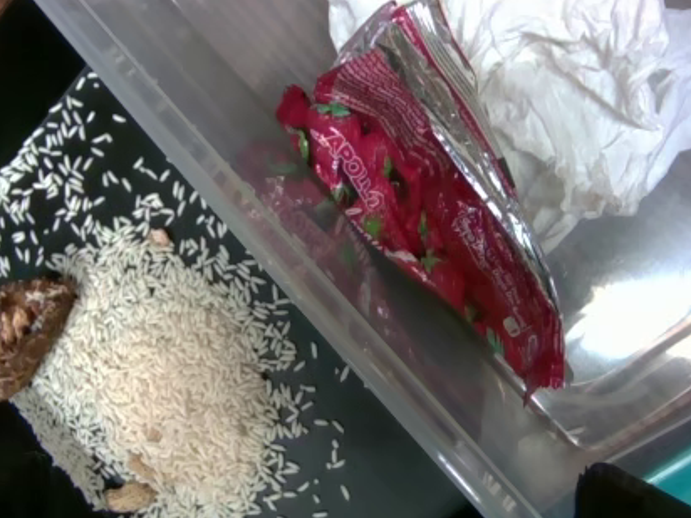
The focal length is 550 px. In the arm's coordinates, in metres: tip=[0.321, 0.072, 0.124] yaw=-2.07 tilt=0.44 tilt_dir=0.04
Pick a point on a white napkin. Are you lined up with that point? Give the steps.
White napkin: pixel (606, 67)
Spot straight below the gripper: (391, 354)
Error right in the image ≈ 0.066 m
Error up in the image ≈ 0.096 m
Image right, in the arm's axes = (cos(yaw), sin(yaw)) = (cos(-2.07), sin(-2.07)) = (-0.479, -0.878)
Image up, in the arm's axes = (-sin(yaw), cos(yaw)) = (0.878, -0.479)
Move = error right * image right + error up * image up = 0.066 * (-0.479, -0.878) + 0.096 * (0.878, -0.479) = (0.053, -0.104) m
New position = tip + move = (0.321, 0.072) + (0.053, -0.104) = (0.374, -0.032) m
Length of the move = sqrt(0.053^2 + (-0.104)^2) = 0.117 m
Lined up (within 0.02 m)? 0.117 >= 0.02, so no
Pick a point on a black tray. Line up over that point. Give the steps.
Black tray: pixel (24, 66)
Spot straight below the gripper: (391, 354)
Error right in the image ≈ -0.154 m
Error up in the image ≈ 0.117 m
Image right, in the arm's axes = (cos(yaw), sin(yaw)) = (cos(-2.07), sin(-2.07)) = (-0.479, -0.878)
Image up, in the arm's axes = (-sin(yaw), cos(yaw)) = (0.878, -0.479)
Move = error right * image right + error up * image up = -0.154 * (-0.479, -0.878) + 0.117 * (0.878, -0.479) = (0.176, 0.079) m
New position = tip + move = (0.321, 0.072) + (0.176, 0.079) = (0.497, 0.151) m
Length of the move = sqrt(0.176^2 + 0.079^2) = 0.193 m
Lined up before moving (within 0.02 m)? 0.193 >= 0.02, so no
